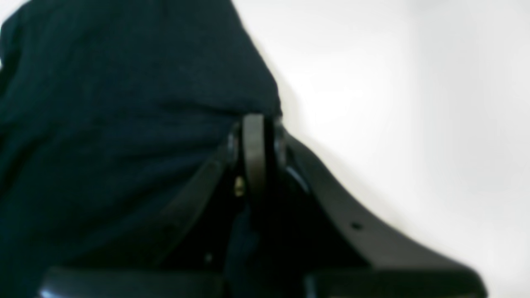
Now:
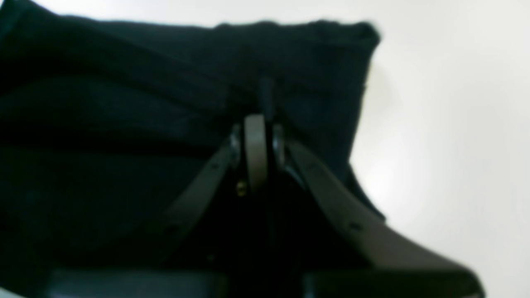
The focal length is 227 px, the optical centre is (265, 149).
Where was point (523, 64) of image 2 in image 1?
out of view
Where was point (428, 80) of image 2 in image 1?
out of view
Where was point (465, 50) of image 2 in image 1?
out of view
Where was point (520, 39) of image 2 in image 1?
out of view
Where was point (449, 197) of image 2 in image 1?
out of view
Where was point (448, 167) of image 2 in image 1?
out of view
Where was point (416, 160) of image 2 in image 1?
out of view
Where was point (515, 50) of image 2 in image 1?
out of view
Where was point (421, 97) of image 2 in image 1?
out of view
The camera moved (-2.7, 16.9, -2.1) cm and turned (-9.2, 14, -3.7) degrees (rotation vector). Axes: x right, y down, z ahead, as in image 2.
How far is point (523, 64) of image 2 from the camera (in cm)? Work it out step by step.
Same point in image 1: out of view, so can't triangulate
Estimated depth ~ 15.8 cm
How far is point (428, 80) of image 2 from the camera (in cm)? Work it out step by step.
Same point in image 1: out of view, so can't triangulate
Estimated depth ~ 14.8 cm
